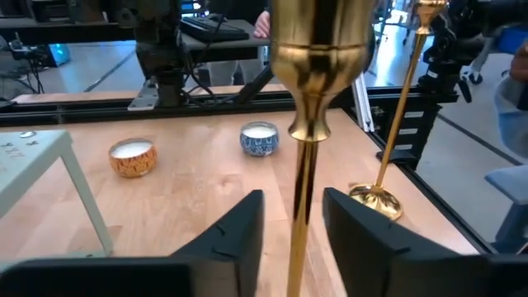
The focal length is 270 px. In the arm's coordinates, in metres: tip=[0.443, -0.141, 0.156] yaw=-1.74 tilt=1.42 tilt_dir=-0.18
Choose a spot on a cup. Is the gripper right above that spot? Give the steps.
Cup: pixel (318, 49)
Spot straight below the gripper: below the picture
Error right in the picture ≈ 0.000 m
Error up in the picture ≈ -0.024 m (measured parallel to the ground, though from here the point appears above the landing spot)
Picture right, in the arm's axes = (cos(yaw), sin(yaw)) = (cos(-1.74), sin(-1.74)) = (-0.168, -0.986)
Picture up, in the arm's axes = (-sin(yaw), cos(yaw)) = (0.986, -0.168)
Move = error right × picture right + error up × picture up = 0.000 × (-0.168, -0.986) + (-0.024) × (0.986, -0.168) = (-0.024, 0.004) m
New position = tip + move = (0.443, -0.141) + (-0.024, 0.004) = (0.419, -0.137) m
Length of the move = √((-0.024)² + 0.004²) = 0.024 m
Lined up (within 0.02 m)? 0.024 ≥ 0.02, so no
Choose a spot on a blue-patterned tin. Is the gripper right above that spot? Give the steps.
Blue-patterned tin: pixel (259, 138)
Spot straight below the gripper: below the picture
Error right in the picture ≈ -0.018 m
Error up in the picture ≈ 0.273 m
Picture right, in the arm's axes = (cos(yaw), sin(yaw)) = (cos(-1.74), sin(-1.74)) = (-0.168, -0.986)
Picture up, in the arm's axes = (-sin(yaw), cos(yaw)) = (0.986, -0.168)
Move = error right × picture right + error up × picture up = -0.018 × (-0.168, -0.986) + 0.273 × (0.986, -0.168) = (0.272, -0.028) m
New position = tip + move = (0.443, -0.141) + (0.272, -0.028) = (0.715, -0.169) m
Length of the move = √(0.272² + (-0.028)²) = 0.273 m
Lined up (within 0.02 m)? 0.273 ≥ 0.02, so no
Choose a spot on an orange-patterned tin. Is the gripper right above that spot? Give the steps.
Orange-patterned tin: pixel (132, 157)
Spot straight below the gripper: below the picture
Error right in the picture ≈ -0.187 m
Error up in the picture ≈ 0.221 m
Picture right, in the arm's axes = (cos(yaw), sin(yaw)) = (cos(-1.74), sin(-1.74)) = (-0.168, -0.986)
Picture up, in the arm's axes = (-sin(yaw), cos(yaw)) = (0.986, -0.168)
Move = error right × picture right + error up × picture up = -0.187 × (-0.168, -0.986) + 0.221 × (0.986, -0.168) = (0.249, 0.147) m
New position = tip + move = (0.443, -0.141) + (0.249, 0.147) = (0.692, 0.006) m
Length of the move = √(0.249² + 0.147²) = 0.289 m
Lined up (within 0.02 m)? 0.289 ≥ 0.02, so no
